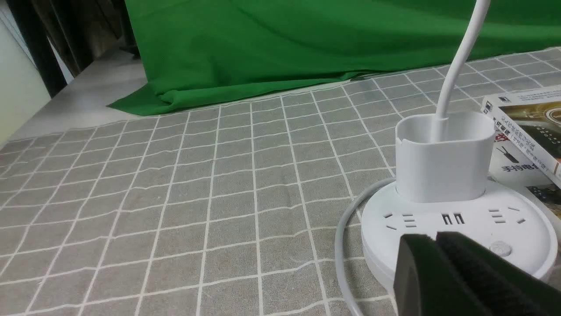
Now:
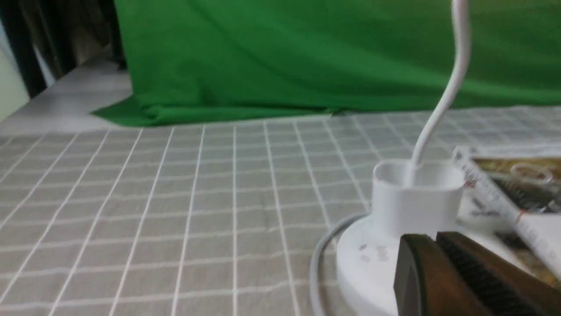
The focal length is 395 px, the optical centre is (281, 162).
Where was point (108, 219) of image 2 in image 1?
[130, 211]
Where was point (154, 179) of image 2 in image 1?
[173, 166]
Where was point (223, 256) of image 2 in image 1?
[246, 239]
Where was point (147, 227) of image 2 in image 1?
[168, 216]
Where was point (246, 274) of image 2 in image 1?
[270, 256]
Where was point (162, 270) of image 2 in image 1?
[186, 260]
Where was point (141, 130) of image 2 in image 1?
[158, 117]
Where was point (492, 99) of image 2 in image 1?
[525, 41]
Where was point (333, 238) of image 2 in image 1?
[357, 210]
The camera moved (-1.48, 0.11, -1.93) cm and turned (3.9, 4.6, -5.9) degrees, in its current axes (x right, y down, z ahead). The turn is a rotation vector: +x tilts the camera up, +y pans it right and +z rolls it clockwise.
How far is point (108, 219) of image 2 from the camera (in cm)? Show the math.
In image 1: (130, 211)
Lens distortion: small
Corrected for the turn = (130, 211) rotated by (-3.9, -4.6, 5.9) degrees = (85, 223)
Parallax in x = 85 - 108 = -23 px
Pixels from centre = 85 - 281 = -196 px
Depth = (focal length × move right - pixels from centre × move ahead) / parallax = (395 × (-1.48) - (-196) × (-1.93)) / (-23) = (-584.6 - 378.28) / (-23) = -962.88 / (-23) = 41.9 cm
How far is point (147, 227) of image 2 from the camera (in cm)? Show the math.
In image 1: (168, 216)
Lens distortion: small
Corrected for the turn = (168, 216) rotated by (-3.9, -4.6, 5.9) degrees = (125, 231)
Parallax in x = 125 - 147 = -22 px
Pixels from centre = 125 - 281 = -156 px
Depth = (focal length × move right - pixels from centre × move ahead) / parallax = (395 × (-1.48) - (-156) × (-1.93)) / (-22) = (-584.6 - 301.08) / (-22) = -885.68 / (-22) = 40.3 cm
